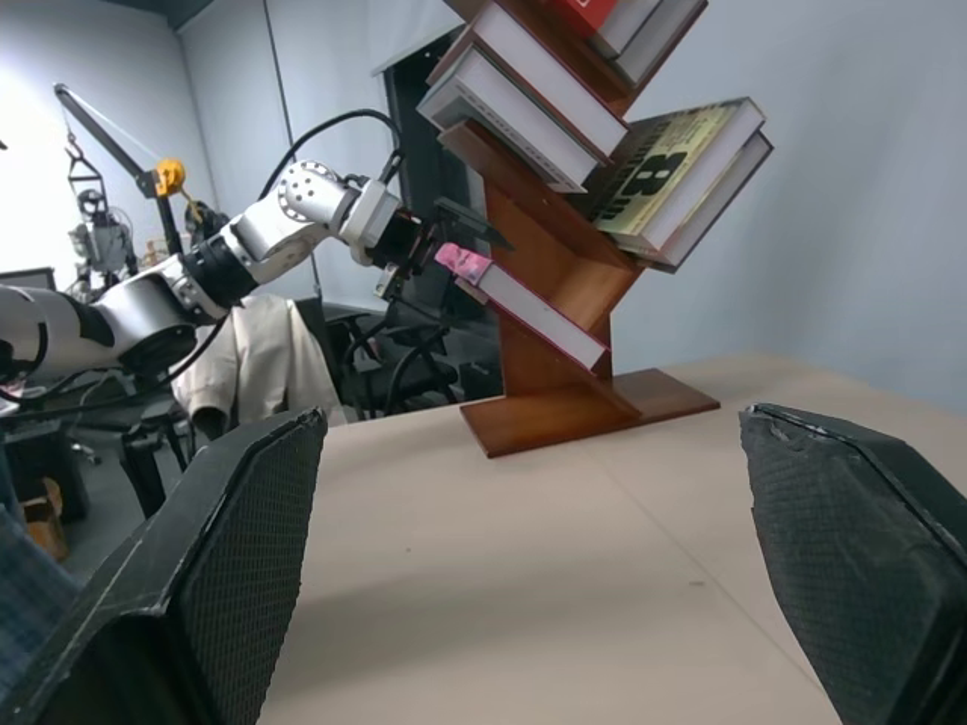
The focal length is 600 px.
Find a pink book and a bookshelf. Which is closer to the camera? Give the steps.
Pink book: pixel (485, 280), depth ≈ 56.1 cm
Bookshelf: pixel (585, 278), depth ≈ 75.0 cm
Depths: 56.1 < 75.0
Closer to the camera: pink book
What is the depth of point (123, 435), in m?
1.287
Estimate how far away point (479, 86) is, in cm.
52.9
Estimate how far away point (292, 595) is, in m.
0.082
